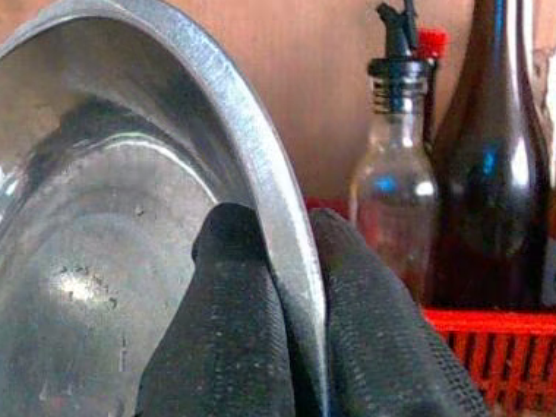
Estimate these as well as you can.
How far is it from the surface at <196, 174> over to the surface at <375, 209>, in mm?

about 212 millimeters

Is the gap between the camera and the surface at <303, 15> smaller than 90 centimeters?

yes

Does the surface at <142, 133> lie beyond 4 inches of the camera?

yes

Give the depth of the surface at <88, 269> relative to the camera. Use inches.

about 6.2 inches

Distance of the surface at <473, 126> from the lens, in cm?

about 35.0 centimeters

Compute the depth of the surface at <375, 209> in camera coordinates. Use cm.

about 33.6 centimeters

